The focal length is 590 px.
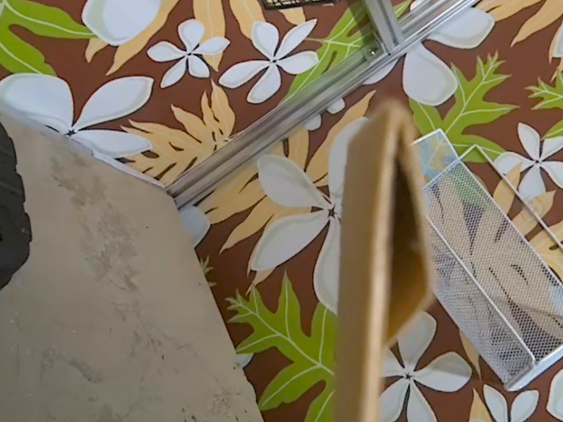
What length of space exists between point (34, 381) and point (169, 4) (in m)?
0.37

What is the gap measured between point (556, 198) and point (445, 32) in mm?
274

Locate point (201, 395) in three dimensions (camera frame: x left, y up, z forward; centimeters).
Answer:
(7.7, -17.3, 62.4)

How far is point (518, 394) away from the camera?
2.184 feet

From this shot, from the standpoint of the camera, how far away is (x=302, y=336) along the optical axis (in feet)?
2.61

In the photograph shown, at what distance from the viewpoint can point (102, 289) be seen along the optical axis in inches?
22.45

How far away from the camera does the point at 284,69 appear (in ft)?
2.60

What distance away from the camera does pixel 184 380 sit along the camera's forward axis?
24.07 inches

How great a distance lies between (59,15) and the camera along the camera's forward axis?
1.889ft

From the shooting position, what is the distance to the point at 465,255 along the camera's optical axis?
724mm

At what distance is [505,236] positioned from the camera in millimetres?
709

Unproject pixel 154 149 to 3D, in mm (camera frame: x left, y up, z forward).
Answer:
(164, 79, 807)

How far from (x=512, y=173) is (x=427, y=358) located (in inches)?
9.53

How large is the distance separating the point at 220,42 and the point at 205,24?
0.126ft

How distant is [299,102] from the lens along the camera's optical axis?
2.791ft

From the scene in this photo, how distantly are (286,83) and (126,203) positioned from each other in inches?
10.61

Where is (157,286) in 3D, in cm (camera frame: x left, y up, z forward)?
(13.0, -7.4, 66.4)
